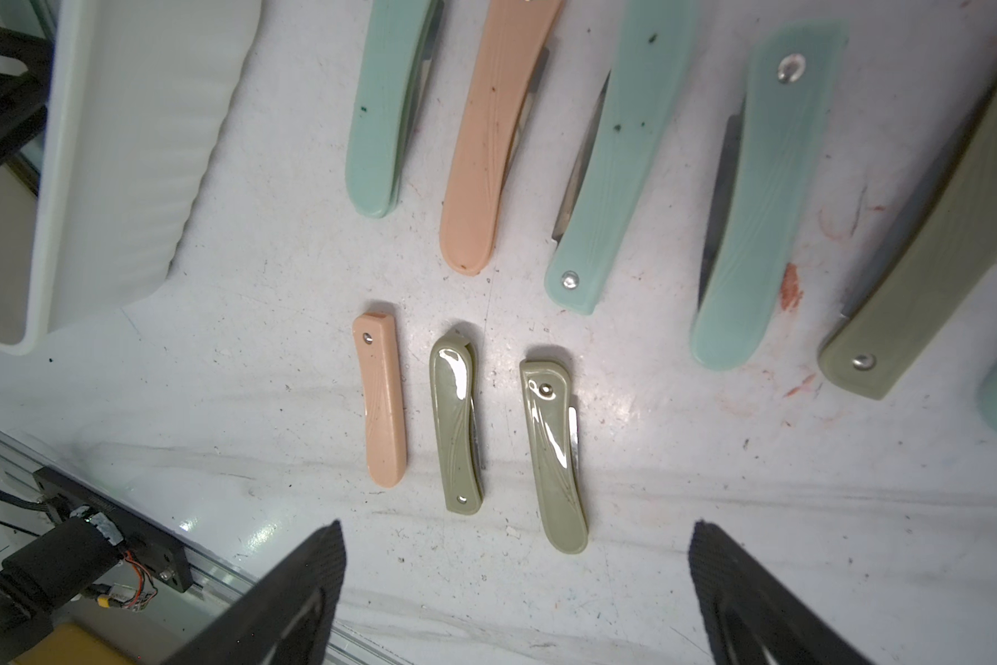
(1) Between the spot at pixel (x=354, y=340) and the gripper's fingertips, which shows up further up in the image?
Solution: the spot at pixel (x=354, y=340)
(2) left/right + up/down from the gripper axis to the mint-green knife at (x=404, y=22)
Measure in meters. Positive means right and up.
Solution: -0.038, 0.119
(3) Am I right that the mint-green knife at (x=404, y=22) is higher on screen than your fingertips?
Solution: yes
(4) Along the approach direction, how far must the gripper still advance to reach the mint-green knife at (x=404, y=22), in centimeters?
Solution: 9.4
